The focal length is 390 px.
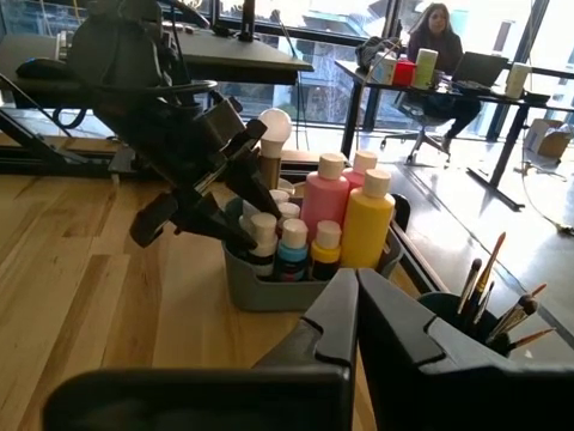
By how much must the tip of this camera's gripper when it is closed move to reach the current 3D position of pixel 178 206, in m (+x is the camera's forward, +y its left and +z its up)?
(0.248, 0.116, 0.026)

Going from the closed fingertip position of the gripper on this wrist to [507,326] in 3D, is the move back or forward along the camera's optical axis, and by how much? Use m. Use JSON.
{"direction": "forward", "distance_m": 0.178}

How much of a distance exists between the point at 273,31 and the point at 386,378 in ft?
11.76

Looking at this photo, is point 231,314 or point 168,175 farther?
point 231,314

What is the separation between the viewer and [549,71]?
153.29 inches

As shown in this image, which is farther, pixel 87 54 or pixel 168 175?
pixel 168 175

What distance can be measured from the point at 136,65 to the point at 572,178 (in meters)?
4.45

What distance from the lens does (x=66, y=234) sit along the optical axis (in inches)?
21.07

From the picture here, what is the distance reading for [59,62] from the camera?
94.8 cm

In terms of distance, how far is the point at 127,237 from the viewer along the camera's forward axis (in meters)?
0.54

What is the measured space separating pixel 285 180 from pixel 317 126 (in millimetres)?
3041

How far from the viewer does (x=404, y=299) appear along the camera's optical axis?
8.1 centimetres

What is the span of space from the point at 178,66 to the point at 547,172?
425.9 centimetres

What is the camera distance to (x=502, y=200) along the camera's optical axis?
2.94 m

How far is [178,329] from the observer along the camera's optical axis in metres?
0.41

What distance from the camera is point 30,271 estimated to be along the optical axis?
1.531ft

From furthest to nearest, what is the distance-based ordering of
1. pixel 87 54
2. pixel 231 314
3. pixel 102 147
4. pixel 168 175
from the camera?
pixel 102 147 → pixel 231 314 → pixel 168 175 → pixel 87 54

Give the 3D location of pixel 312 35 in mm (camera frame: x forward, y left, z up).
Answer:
(3335, -228, 1556)

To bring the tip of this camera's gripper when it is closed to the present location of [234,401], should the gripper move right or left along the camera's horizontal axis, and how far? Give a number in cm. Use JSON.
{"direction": "left", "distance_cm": 2.6}

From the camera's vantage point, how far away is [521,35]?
356.3 centimetres

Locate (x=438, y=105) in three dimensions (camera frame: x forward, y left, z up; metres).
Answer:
(2.674, -1.082, 0.782)

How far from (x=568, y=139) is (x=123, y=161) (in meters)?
4.60

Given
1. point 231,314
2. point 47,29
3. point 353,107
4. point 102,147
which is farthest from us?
point 47,29

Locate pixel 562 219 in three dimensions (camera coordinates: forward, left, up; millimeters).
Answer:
(2754, -2104, -32)

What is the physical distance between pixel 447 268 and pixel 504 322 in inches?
75.15

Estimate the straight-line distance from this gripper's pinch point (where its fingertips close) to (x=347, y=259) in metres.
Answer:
0.33
